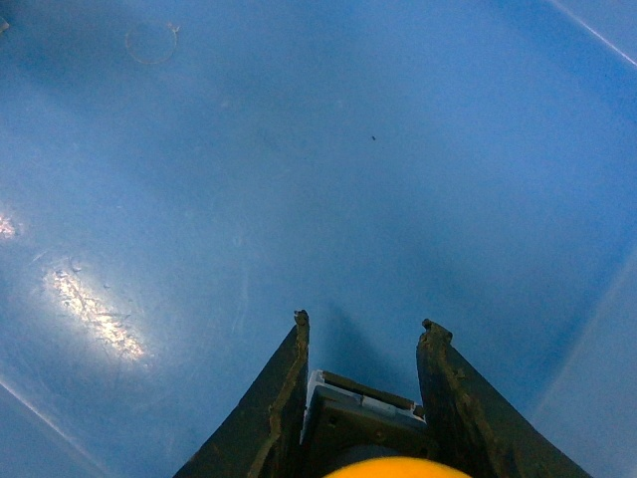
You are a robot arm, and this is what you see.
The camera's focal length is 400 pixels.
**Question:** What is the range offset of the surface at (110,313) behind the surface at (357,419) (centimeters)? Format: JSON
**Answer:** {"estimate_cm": 3.1}

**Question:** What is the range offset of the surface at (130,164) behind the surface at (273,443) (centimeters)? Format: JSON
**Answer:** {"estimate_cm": 5.7}

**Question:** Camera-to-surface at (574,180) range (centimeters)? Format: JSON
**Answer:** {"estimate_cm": 13.1}

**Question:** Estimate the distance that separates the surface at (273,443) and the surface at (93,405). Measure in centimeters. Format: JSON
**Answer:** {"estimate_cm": 7.4}

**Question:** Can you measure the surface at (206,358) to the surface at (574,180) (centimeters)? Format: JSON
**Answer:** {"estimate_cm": 13.1}

